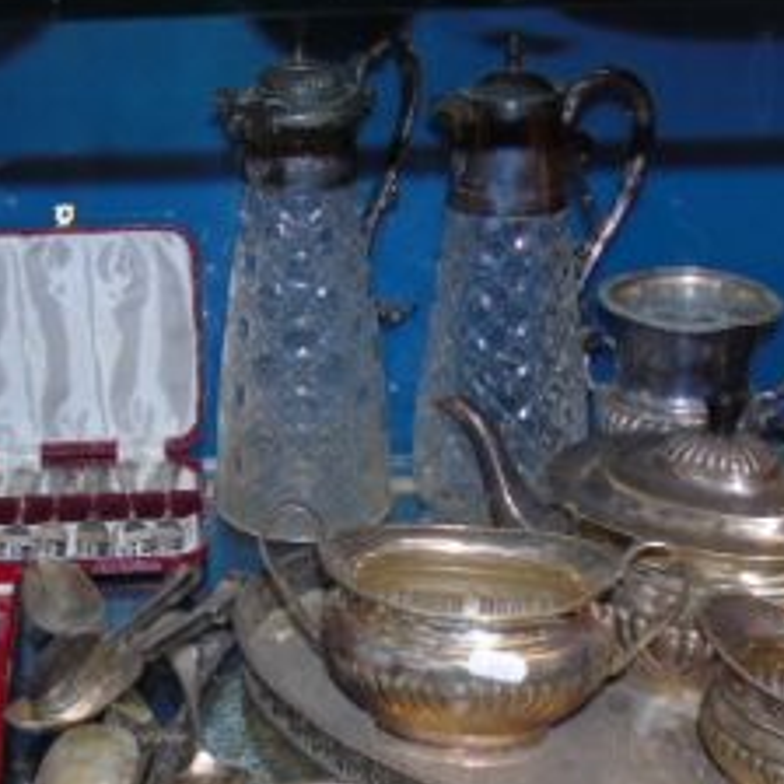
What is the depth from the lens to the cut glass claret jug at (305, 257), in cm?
90.4
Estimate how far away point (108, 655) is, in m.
0.785
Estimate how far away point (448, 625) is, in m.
0.691
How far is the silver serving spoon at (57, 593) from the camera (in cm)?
83.3
